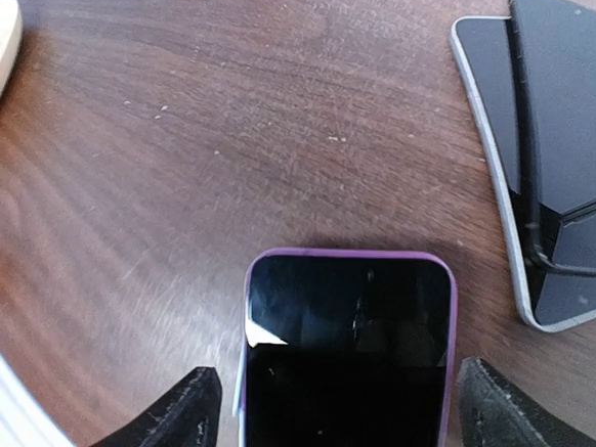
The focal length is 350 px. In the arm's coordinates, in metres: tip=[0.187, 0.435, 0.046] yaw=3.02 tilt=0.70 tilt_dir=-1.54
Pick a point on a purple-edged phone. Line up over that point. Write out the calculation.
Purple-edged phone: at (349, 344)
Spot straight below the gripper: (343, 374)
Gap right in the picture ≈ 0.003 m
Gap up in the picture ≈ 0.011 m
Picture right, in the arm's axes = (cos(yaw), sin(yaw)) = (cos(3.02), sin(3.02)) = (-0.993, 0.121)
Picture up, in the arm's axes = (-sin(yaw), cos(yaw)) = (-0.121, -0.993)
Move = gap right × picture right + gap up × picture up = 0.003 × (-0.993, 0.121) + 0.011 × (-0.121, -0.993) = (-0.004, -0.011) m
Goal = tip + move = (0.187, 0.435) + (-0.004, -0.011) = (0.183, 0.424) m
Distance to move = √((-0.004)² + (-0.011)²) = 0.012 m
Already lined up (within 0.02 m)? 0.012 < 0.02, so yes
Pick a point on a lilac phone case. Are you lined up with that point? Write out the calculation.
Lilac phone case: at (283, 252)
Spot straight below the gripper: (343, 374)
Gap right in the picture ≈ -0.019 m
Gap up in the picture ≈ 0.043 m
Picture right, in the arm's axes = (cos(yaw), sin(yaw)) = (cos(3.02), sin(3.02)) = (-0.993, 0.121)
Picture up, in the arm's axes = (-sin(yaw), cos(yaw)) = (-0.121, -0.993)
Move = gap right × picture right + gap up × picture up = -0.019 × (-0.993, 0.121) + 0.043 × (-0.121, -0.993) = (0.014, -0.045) m
Goal = tip + move = (0.187, 0.435) + (0.014, -0.045) = (0.201, 0.390) m
Distance to move = √(0.014² + (-0.045)²) = 0.047 m
Lined up (within 0.02 m)? 0.047 ≥ 0.02, so no
